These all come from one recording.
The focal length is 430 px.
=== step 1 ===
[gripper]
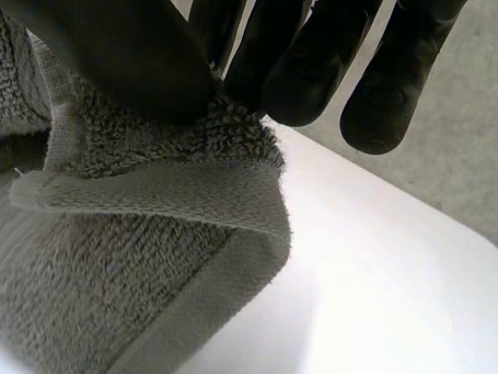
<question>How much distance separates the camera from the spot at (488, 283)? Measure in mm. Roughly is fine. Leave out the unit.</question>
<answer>496</answer>
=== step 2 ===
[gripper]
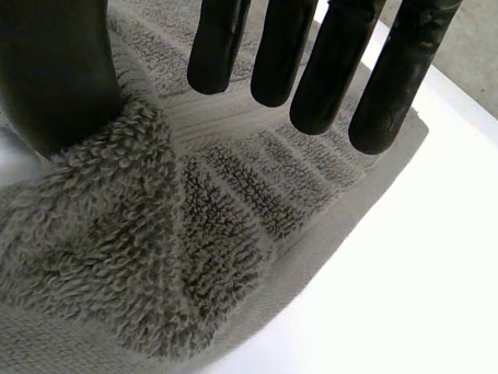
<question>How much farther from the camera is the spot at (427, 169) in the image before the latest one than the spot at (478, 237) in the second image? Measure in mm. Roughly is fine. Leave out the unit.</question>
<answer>369</answer>
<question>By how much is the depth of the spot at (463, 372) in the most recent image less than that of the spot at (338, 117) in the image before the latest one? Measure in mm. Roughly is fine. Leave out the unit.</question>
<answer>475</answer>
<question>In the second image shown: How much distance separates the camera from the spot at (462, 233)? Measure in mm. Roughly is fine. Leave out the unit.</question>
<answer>283</answer>
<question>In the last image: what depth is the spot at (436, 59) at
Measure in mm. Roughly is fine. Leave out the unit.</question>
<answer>662</answer>
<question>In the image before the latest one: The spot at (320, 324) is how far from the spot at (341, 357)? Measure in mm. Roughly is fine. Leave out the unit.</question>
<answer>24</answer>
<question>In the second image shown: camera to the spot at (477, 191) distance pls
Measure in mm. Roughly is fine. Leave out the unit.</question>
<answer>355</answer>
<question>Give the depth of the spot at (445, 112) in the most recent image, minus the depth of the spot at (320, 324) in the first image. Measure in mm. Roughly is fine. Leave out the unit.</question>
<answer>204</answer>
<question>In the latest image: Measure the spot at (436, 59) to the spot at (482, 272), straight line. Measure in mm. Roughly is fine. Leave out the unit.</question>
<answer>492</answer>
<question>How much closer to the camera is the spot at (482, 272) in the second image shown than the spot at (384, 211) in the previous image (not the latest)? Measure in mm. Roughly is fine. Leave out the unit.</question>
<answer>282</answer>
